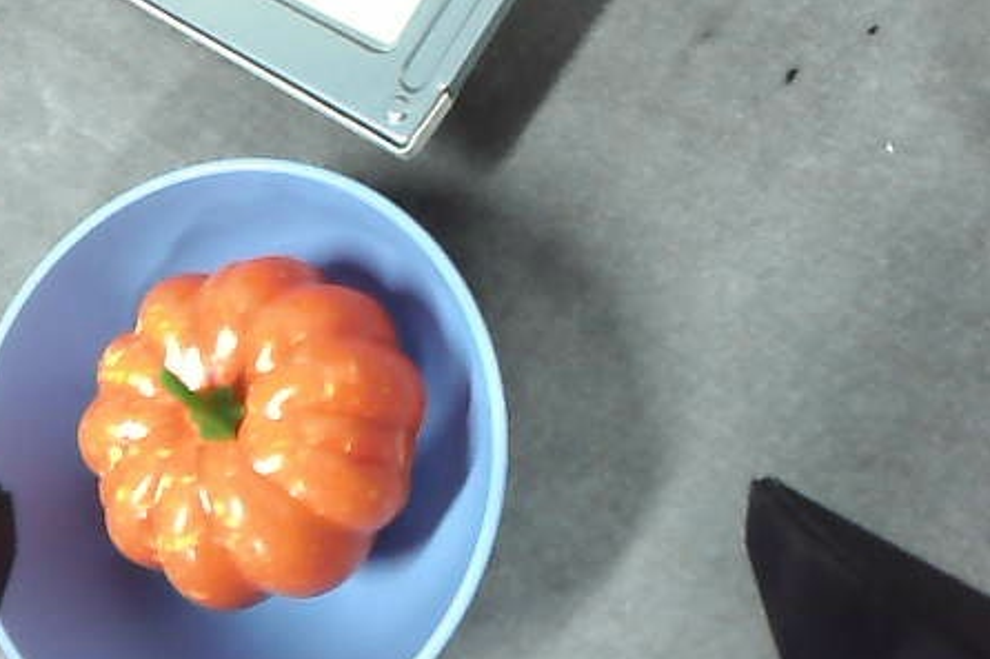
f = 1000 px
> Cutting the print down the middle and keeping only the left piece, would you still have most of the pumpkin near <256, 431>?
yes
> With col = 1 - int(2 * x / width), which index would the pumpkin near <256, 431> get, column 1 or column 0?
column 1
